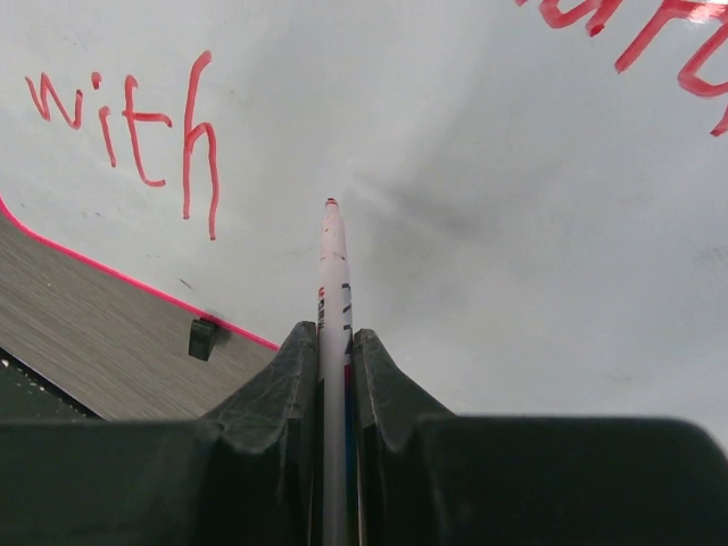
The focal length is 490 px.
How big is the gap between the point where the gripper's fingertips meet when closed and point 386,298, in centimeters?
8.2

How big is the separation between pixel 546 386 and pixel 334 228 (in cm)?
14.0

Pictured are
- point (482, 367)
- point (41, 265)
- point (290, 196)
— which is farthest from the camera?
point (41, 265)

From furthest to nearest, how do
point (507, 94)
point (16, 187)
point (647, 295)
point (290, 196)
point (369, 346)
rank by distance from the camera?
point (16, 187) → point (290, 196) → point (647, 295) → point (507, 94) → point (369, 346)

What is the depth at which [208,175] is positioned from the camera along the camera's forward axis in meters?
0.212

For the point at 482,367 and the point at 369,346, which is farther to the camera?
the point at 482,367

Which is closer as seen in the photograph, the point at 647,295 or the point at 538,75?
the point at 538,75

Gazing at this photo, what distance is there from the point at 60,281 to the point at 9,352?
0.210 ft

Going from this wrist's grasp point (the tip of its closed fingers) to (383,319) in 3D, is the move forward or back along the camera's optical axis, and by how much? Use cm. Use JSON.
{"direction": "forward", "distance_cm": 9.1}

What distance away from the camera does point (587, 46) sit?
13.1cm

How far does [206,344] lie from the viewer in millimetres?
296

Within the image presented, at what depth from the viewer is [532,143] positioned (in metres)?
0.155

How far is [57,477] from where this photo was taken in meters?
0.031

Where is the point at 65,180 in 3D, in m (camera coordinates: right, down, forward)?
(-0.155, -0.048, 0.248)

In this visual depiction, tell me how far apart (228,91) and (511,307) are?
0.140 m

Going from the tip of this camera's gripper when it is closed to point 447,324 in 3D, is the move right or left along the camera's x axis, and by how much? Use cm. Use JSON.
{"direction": "right", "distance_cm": 4.7}

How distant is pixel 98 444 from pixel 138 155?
0.214m

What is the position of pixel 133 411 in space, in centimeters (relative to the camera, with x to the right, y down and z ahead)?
(-16.1, 9.6, 33.5)

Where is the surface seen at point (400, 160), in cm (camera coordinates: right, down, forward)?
(1.3, -3.9, 17.4)

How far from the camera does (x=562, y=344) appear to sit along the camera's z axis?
212 millimetres

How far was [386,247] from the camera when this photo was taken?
0.675 ft

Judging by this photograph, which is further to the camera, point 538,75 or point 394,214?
point 394,214

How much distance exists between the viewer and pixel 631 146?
0.145m

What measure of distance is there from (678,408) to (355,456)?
7.15 inches

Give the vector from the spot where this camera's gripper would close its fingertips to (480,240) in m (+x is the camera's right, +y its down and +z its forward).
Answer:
(0.052, -0.032, 0.039)

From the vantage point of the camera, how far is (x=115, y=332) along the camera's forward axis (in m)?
0.330

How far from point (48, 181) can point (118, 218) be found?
1.65 inches
